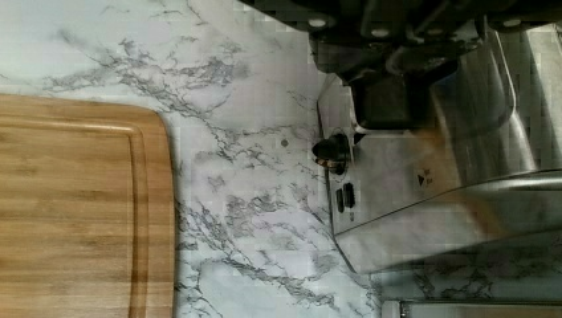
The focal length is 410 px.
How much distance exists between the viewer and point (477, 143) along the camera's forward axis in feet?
0.583

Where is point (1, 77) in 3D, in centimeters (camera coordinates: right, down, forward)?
(-21.1, -5.7, 30.2)

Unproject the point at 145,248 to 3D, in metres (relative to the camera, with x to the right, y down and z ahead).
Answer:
(-0.093, 0.061, 0.268)

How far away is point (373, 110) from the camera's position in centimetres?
19.6

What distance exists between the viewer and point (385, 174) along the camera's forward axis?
0.222m

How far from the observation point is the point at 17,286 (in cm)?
24.5

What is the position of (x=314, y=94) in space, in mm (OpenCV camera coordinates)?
(24, -52, 357)

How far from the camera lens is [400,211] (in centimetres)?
20.7

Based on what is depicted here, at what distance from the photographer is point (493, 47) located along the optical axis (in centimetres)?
18.0

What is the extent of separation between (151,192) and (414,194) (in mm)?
175

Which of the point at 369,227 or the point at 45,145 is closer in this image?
the point at 369,227

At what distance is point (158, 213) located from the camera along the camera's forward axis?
27.7 centimetres

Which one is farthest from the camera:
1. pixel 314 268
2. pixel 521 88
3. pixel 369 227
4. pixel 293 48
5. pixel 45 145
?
pixel 293 48

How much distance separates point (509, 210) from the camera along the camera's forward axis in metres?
0.168

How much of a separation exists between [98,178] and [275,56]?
0.177 m

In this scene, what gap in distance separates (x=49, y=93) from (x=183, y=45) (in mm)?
108

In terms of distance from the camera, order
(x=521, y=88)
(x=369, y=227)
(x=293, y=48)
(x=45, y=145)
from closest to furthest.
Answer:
1. (x=521, y=88)
2. (x=369, y=227)
3. (x=45, y=145)
4. (x=293, y=48)

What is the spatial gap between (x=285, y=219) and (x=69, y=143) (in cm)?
16.1

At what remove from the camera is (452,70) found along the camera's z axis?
0.617 ft

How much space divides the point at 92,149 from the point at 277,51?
174 mm

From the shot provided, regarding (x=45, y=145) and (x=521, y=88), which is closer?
(x=521, y=88)

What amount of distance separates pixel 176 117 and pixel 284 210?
0.112 metres

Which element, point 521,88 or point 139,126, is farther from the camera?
point 139,126
